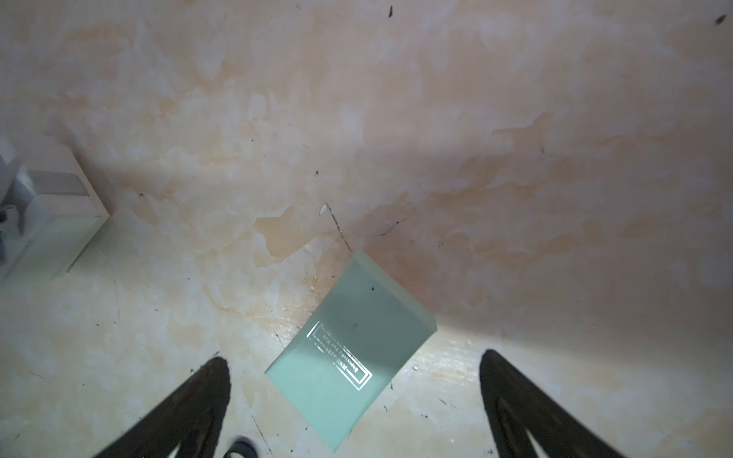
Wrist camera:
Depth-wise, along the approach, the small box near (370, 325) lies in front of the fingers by 1.1 in.
